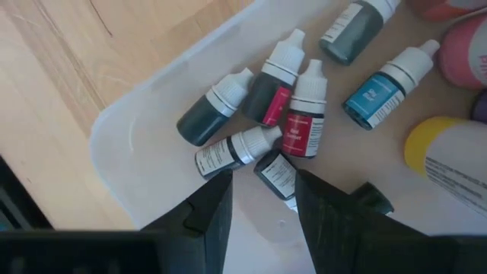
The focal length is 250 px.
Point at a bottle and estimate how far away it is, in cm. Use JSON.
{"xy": [391, 84], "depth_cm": 11.1}
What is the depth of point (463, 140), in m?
0.098
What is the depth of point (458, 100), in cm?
12.5
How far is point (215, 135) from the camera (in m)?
0.143
